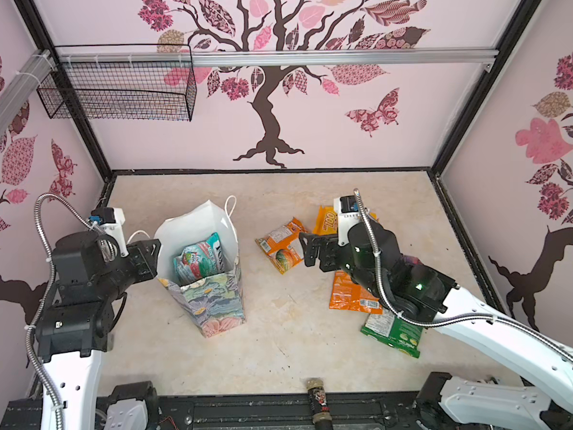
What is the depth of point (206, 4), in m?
0.85
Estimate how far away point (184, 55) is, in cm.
92.5
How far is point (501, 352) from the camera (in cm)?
45.9
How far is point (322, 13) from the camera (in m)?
0.88
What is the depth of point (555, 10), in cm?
80.2
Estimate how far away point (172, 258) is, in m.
0.83
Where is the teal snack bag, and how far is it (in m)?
(206, 260), 0.889 m
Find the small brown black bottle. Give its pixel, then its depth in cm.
(315, 387), 76.7 cm
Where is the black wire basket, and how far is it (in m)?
(94, 79), 0.956 m
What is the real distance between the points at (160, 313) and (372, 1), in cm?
94.6
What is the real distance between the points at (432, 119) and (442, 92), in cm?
9.9
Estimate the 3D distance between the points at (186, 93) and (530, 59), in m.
0.86
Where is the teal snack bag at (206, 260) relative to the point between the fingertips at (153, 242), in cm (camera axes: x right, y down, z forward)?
7.9, 6.6, 18.1
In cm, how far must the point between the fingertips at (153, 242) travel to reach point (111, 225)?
11.8
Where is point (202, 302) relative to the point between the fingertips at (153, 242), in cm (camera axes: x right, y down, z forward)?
9.3, 13.3, 3.8
